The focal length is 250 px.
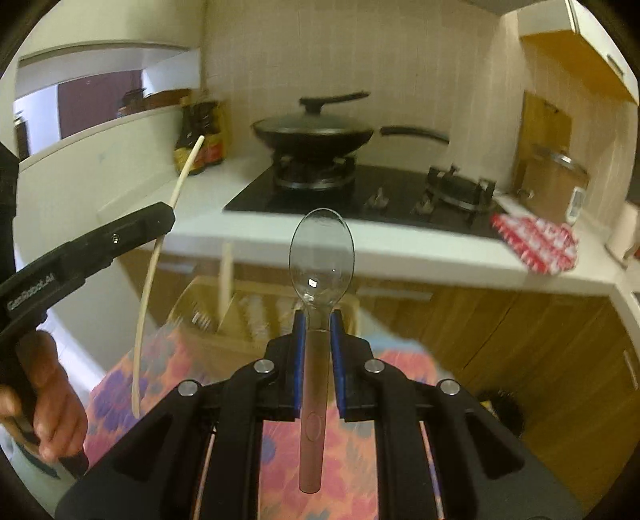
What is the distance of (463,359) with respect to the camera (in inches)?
22.07

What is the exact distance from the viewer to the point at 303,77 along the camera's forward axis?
688 mm

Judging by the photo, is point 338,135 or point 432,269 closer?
point 432,269

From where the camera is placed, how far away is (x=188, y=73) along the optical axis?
25.91 inches

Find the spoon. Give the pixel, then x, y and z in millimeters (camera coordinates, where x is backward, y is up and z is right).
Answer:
(322,256), at (-148, 2, 2)

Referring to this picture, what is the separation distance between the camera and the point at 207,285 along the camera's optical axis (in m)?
0.257

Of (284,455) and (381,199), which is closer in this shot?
(284,455)

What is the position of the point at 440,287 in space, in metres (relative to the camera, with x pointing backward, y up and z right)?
(-0.413, -0.050, 0.224)

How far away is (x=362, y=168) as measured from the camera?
72.5 cm

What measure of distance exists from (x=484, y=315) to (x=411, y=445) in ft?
1.784

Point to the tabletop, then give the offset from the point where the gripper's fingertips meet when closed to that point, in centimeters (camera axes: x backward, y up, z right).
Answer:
[168,360], offset (-18.2, -12.2, -23.9)

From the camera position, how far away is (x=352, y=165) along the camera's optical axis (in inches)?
24.19

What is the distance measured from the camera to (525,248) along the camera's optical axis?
1.192 feet

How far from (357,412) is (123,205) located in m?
0.720

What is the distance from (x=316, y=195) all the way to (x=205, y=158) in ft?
1.546

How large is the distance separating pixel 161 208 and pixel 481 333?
652 millimetres

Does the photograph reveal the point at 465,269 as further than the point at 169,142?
No

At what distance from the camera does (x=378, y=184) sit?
2.000 ft

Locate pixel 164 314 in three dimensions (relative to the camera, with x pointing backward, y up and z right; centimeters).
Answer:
(-62.7, -16.5, -47.1)
